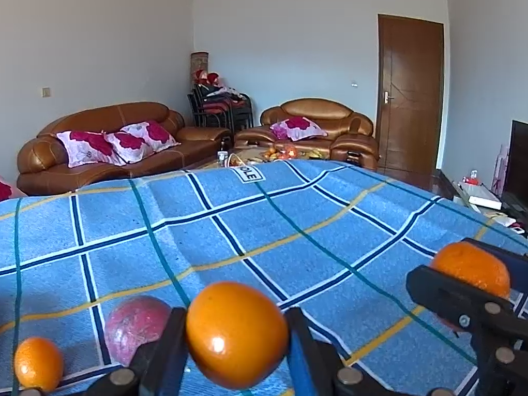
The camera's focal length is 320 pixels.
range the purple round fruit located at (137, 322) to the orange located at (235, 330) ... 4.3 in
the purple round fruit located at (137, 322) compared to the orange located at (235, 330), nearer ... the orange
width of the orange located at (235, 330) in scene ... 1.4 in
